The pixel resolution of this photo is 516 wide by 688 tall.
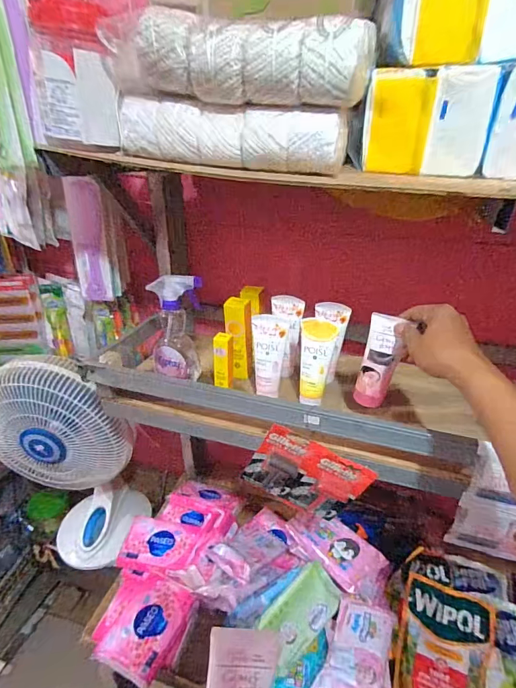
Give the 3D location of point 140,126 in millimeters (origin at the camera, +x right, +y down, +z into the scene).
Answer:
(-143, -259, 488)

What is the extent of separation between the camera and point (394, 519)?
0.848m

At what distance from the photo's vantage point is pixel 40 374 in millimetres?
772

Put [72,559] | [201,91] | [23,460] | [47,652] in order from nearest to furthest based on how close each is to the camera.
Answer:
[201,91] → [23,460] → [72,559] → [47,652]

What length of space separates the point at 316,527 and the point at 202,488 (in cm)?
30.3

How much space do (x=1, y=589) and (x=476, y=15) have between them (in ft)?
5.620

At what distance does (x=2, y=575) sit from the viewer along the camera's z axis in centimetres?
118.8

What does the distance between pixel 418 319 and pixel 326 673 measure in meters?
0.552

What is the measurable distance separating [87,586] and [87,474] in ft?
3.394

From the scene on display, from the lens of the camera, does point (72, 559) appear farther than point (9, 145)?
Yes

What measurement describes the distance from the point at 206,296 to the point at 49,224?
0.337 metres

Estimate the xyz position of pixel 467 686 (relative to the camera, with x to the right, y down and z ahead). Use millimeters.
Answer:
(327, 537, 557)

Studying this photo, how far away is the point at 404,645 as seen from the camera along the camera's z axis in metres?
0.628

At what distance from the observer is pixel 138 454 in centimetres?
115.2

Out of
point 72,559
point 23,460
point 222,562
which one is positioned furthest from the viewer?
point 72,559

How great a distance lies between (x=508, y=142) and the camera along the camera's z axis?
416 mm

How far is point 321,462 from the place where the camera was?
55.5 centimetres

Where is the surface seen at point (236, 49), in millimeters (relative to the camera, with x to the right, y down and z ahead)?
(-22, -290, 408)

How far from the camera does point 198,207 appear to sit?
0.812 m

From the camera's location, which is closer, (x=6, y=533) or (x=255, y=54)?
(x=255, y=54)

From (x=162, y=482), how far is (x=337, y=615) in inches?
27.70

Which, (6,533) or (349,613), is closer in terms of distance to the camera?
(349,613)

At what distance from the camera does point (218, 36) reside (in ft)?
1.355
